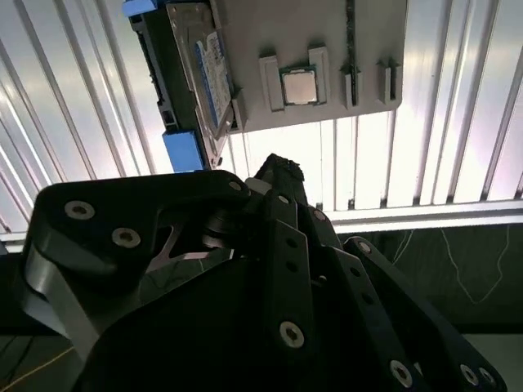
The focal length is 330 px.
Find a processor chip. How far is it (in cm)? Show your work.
Position in the image: (300, 91)
Endpoints: (298, 69), (301, 104)
Size in pixels = √((301 - 298)² + (104 - 69)²) = 35 px
Real size ≈ 3.4 cm
Depth = focal length × real size / size in pixels = 330 × 3.4 / 35 = 32.1 cm
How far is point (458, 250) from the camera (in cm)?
144.7
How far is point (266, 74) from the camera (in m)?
0.316
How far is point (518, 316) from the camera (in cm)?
166.0
